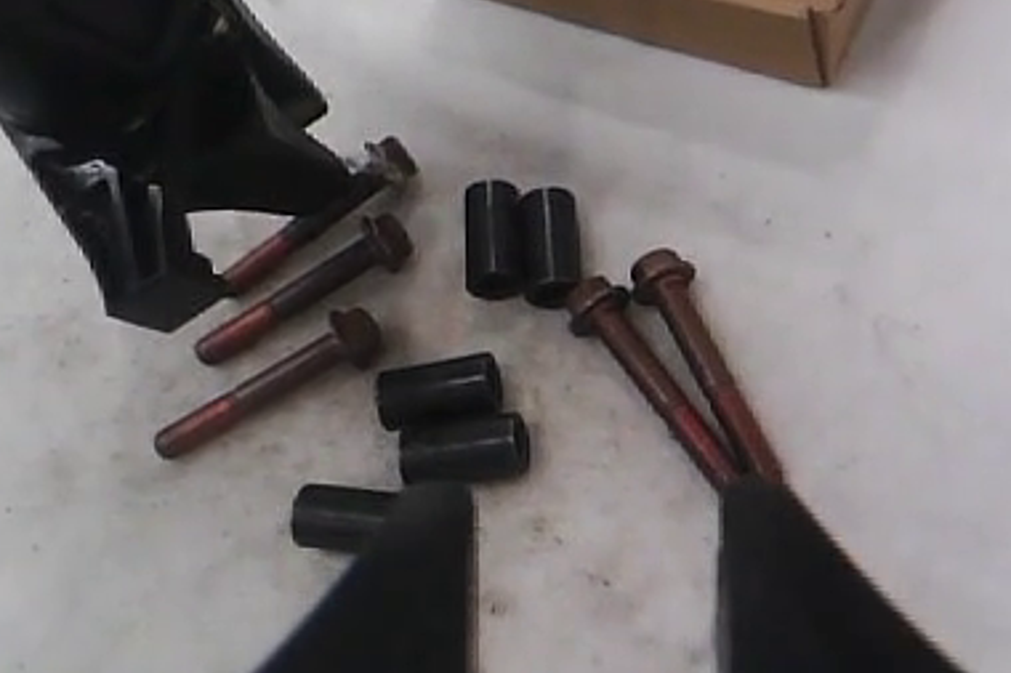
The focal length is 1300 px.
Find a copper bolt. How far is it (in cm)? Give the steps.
Position in the image: (357, 339)
Endpoints: (180, 456), (376, 323)
Size in the image = sqrt((376 - 180)**2 + (456 - 323)**2) = 237 px
Actual size ~ 7.2 cm
Distance = focal length * actual size / size in the image = 1300 * 7.2 / 237 = 39.5 cm
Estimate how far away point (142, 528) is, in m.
0.390
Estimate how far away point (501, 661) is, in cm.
34.6
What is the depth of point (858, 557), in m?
0.338
